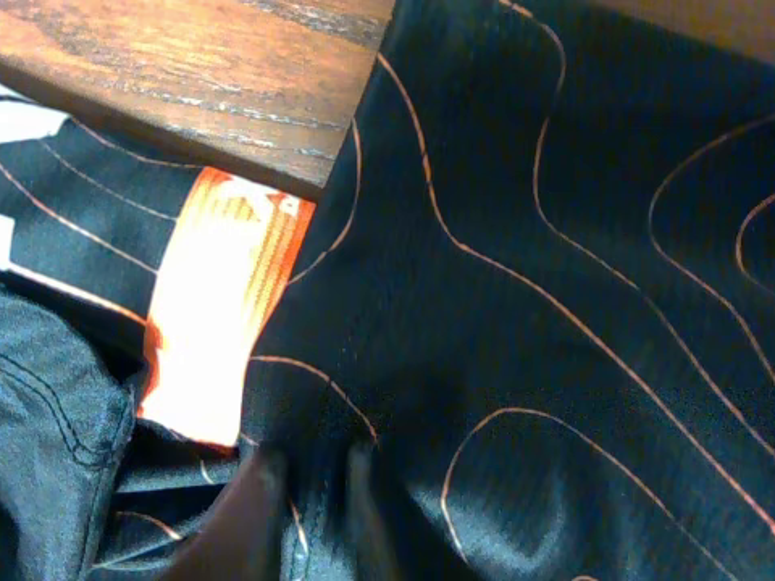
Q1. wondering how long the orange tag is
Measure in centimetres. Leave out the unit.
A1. 5.4

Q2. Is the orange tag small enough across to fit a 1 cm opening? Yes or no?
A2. No.

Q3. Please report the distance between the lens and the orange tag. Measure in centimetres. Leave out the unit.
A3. 10.4

